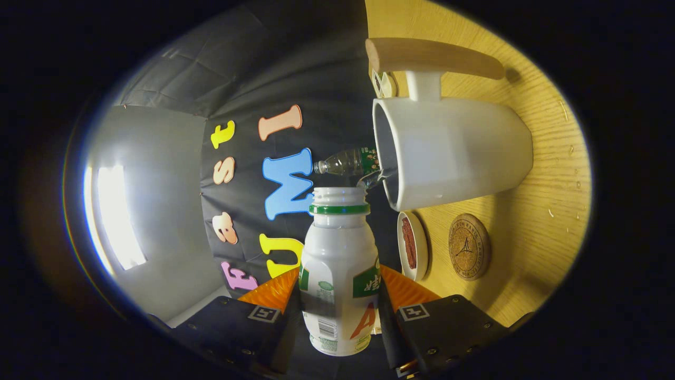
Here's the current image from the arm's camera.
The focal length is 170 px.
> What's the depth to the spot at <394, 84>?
26.8 cm
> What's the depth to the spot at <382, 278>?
10.8 cm
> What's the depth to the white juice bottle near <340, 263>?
9.0 cm
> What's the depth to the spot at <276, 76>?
65.6 cm
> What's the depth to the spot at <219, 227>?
95.1 cm
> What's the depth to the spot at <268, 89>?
73.3 cm
